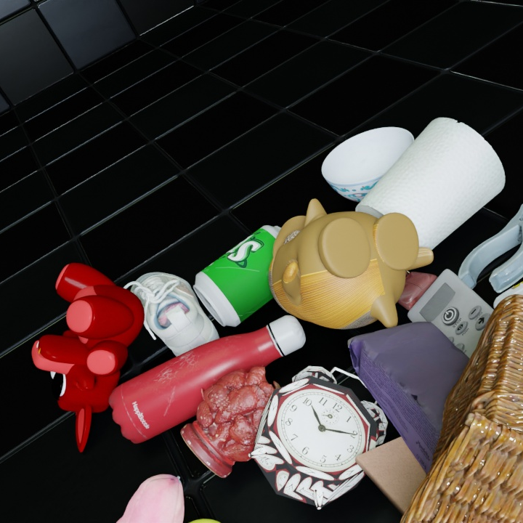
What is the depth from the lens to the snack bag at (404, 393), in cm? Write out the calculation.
Edges: (349, 340), (432, 459)
Physical span across the line of sight ≈ 13.9 cm
Apparent span = √((432 - 349)² + (459 - 340)²) = 145 px
Focal length ≈ 670 px
Depth = focal length × physical span / apparent span = 670 × 13.9 / 145 = 64.2 cm
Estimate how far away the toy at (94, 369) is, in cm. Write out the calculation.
Edges: (139, 299), (77, 445)
Physical span across the line of sight ≈ 20.4 cm
Apparent span = √((139 - 77)² + (445 - 299)²) = 159 px
Depth = focal length × physical span / apparent span = 670 × 20.4 / 159 = 86.0 cm
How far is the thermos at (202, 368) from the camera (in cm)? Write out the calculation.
Edges: (114, 421), (302, 327)
Physical span across the line of sight ≈ 25.1 cm
Apparent span = √((302 - 114)² + (421 - 327)²) = 210 px
Depth = focal length × physical span / apparent span = 670 × 25.1 / 210 = 80.1 cm
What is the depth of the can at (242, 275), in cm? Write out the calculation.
Edges: (194, 291), (280, 227)
Physical span across the line of sight ≈ 14.5 cm
Apparent span = √((280 - 194)² + (291 - 227)²) = 107 px
Depth = focal length × physical span / apparent span = 670 × 14.5 / 107 = 90.8 cm
